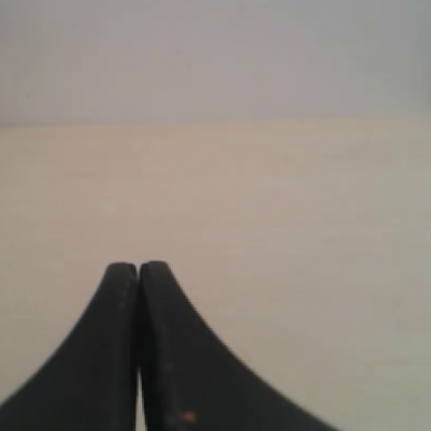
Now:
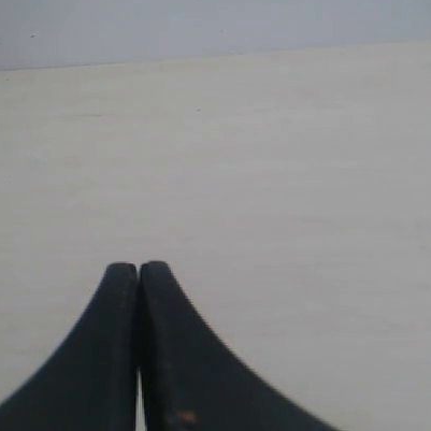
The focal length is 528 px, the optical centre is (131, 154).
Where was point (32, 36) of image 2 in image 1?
[28, 97]
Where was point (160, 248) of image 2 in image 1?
hidden
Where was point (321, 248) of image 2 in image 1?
[300, 325]
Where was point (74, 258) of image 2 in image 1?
[59, 326]
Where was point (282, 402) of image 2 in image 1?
on the gripper
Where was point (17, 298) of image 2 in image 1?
[1, 366]
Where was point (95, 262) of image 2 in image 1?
hidden
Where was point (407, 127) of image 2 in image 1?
[383, 204]
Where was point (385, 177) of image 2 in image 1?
[362, 255]
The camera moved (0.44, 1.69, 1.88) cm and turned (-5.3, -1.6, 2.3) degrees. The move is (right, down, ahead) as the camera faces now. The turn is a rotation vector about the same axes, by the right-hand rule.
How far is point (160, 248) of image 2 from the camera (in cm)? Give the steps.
Match in image 1: hidden, so can't triangulate
Depth ≈ 39.5 cm
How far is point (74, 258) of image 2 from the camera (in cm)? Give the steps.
Match in image 1: (59, 326)
Lens distortion: small
Without the rotation = (59, 326) rotated by (5.3, 1.6, -2.3) degrees = (81, 275)
Parallax in y = 275 - 258 = 17 px
Pixels from centre = 275 - 154 = 121 px
Depth = (focal length · move down - pixels from centre · move ahead) / parallax = (528 · 1.69 - 121 · 1.88) / 17 = (892.32 - 227.48) / 17 = 664.84 / 17 = 39.1 cm
